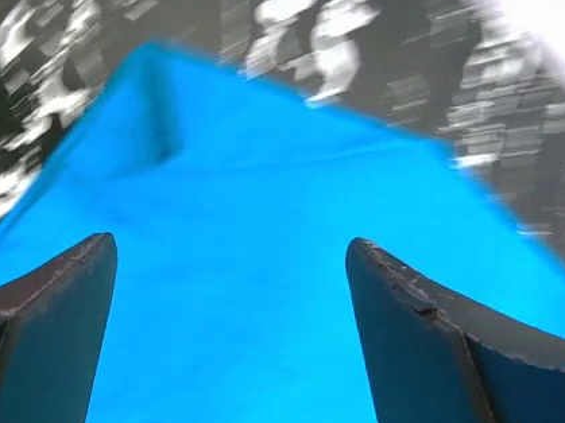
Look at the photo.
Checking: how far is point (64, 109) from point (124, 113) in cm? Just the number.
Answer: 3.0
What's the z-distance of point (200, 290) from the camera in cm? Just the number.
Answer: 28.9
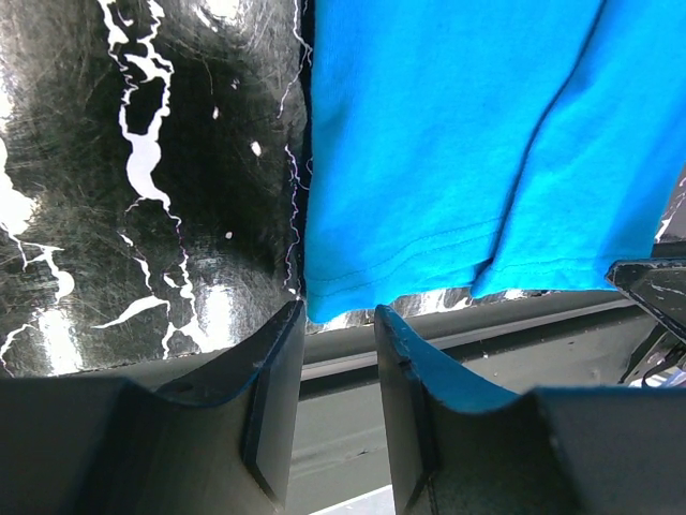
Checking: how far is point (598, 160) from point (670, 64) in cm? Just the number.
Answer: 4.3
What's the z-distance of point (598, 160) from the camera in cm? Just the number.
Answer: 17.6
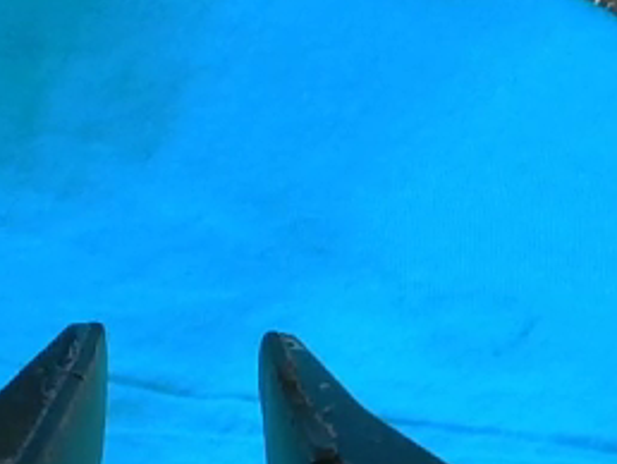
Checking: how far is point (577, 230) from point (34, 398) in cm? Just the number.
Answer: 18.3
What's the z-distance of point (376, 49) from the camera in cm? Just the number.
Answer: 19.6
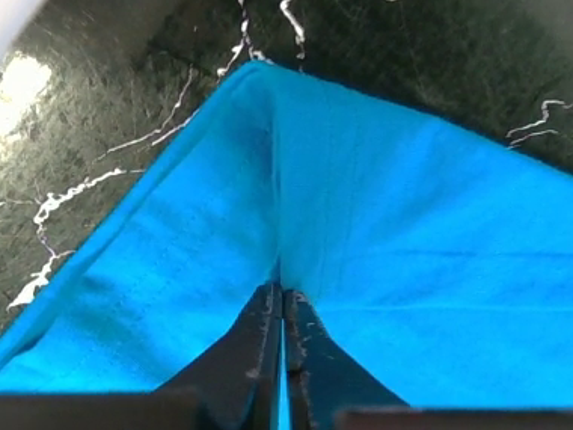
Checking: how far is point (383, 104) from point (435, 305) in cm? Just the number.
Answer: 6.2
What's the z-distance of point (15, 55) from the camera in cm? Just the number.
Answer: 13.9
